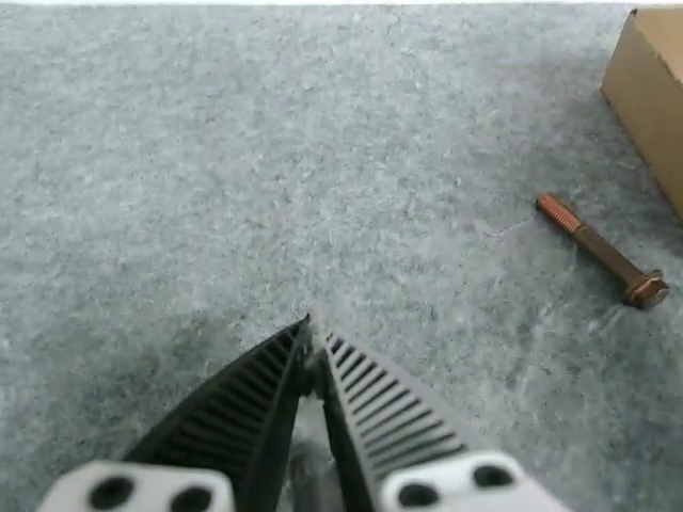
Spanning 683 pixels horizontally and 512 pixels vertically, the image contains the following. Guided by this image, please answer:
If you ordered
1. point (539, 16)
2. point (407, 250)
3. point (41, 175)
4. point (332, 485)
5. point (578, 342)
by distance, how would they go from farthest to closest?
point (539, 16)
point (41, 175)
point (407, 250)
point (578, 342)
point (332, 485)

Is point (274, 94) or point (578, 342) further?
point (274, 94)

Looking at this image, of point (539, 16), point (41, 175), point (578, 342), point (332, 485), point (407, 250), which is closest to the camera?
point (332, 485)

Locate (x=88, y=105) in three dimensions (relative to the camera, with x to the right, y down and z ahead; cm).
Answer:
(-16.5, -10.0, 31.6)

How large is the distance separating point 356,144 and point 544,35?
0.524ft

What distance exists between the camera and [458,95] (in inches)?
11.62

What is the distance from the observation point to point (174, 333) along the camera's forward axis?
0.216 metres

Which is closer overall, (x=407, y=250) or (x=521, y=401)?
(x=521, y=401)

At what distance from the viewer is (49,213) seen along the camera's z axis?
263 mm

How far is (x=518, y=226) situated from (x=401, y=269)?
0.062 metres

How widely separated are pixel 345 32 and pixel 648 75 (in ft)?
0.634

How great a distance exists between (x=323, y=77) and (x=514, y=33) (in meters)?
0.134

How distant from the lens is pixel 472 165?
0.260m

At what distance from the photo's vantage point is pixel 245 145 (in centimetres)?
28.3

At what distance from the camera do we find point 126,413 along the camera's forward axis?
196 millimetres

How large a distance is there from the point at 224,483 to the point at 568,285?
185mm

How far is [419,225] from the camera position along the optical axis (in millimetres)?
240

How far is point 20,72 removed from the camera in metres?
0.343

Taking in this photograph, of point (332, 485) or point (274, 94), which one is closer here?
point (332, 485)

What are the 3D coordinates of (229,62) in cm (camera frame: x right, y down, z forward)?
(-7.7, -13.5, 33.3)

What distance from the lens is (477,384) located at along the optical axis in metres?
0.192

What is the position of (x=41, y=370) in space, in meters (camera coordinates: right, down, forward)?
(-0.131, 0.049, 0.210)

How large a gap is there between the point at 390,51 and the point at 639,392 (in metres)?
0.251
